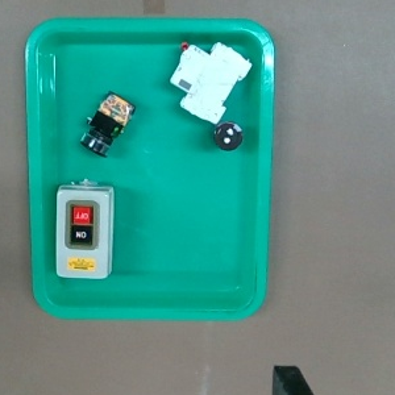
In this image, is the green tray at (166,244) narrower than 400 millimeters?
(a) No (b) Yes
b
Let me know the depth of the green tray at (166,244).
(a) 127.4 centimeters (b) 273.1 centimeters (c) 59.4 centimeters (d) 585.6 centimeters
c
